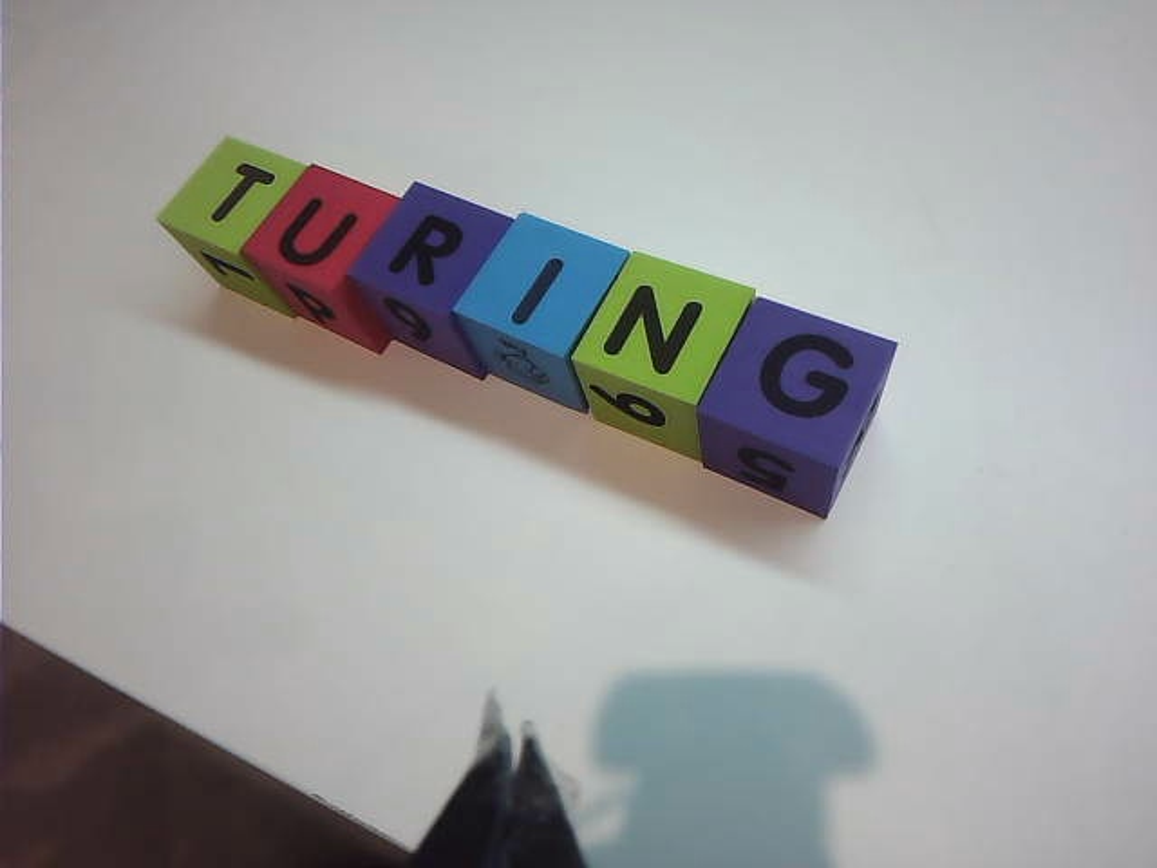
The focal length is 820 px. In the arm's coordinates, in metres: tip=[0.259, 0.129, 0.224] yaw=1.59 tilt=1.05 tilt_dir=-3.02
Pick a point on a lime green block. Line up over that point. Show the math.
Lime green block: pixel (644, 375)
Where the gripper would land: (669, 830)
Offset right in the picture ≈ 0.000 m
Offset up in the picture ≈ 0.140 m
Picture right, in the arm's axes = (cos(yaw), sin(yaw)) = (cos(1.59), sin(1.59)) = (-0.019, 1.000)
Picture up, in the arm's axes = (-sin(yaw), cos(yaw)) = (-1.000, -0.019)
Move = offset right · picture right + offset up · picture up = 0.000 · (-0.019, 1.000) + 0.140 · (-1.000, -0.019) = (-0.140, -0.003) m
New position = tip + move = (0.259, 0.129) + (-0.140, -0.003) = (0.119, 0.126) m
Distance to move = √((-0.140)² + (-0.003)²) = 0.140 m
Already lined up (within 0.02 m)? 0.140 ≥ 0.02, so no
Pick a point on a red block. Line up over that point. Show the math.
Red block: pixel (319, 226)
Where the gripper would land: (669, 830)
Offset right in the picture ≈ -0.134 m
Offset up in the picture ≈ 0.221 m
Picture right, in the arm's axes = (cos(yaw), sin(yaw)) = (cos(1.59), sin(1.59)) = (-0.019, 1.000)
Picture up, in the arm's axes = (-sin(yaw), cos(yaw)) = (-1.000, -0.019)
Move = offset right · picture right + offset up · picture up = -0.134 · (-0.019, 1.000) + 0.221 · (-1.000, -0.019) = (-0.218, -0.138) m
New position = tip + move = (0.259, 0.129) + (-0.218, -0.138) = (0.041, -0.009) m
Distance to move = √((-0.218)² + (-0.138)²) = 0.258 m
Already lined up (within 0.02 m)? 0.258 ≥ 0.02, so no
